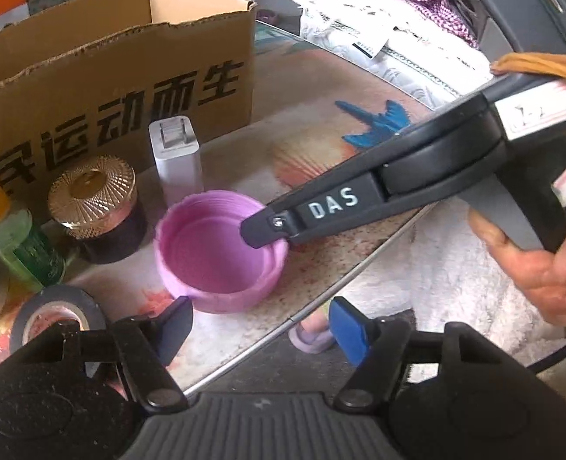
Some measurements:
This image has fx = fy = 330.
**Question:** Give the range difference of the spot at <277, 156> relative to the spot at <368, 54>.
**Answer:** -10.2 inches

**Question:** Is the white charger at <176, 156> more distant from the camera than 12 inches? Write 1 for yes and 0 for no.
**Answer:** 0

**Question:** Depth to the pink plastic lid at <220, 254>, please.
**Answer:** 7.2 inches

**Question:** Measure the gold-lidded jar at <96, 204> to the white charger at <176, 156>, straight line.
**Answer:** 2.2 inches

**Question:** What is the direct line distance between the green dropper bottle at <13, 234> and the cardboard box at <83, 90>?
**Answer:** 3.7 inches

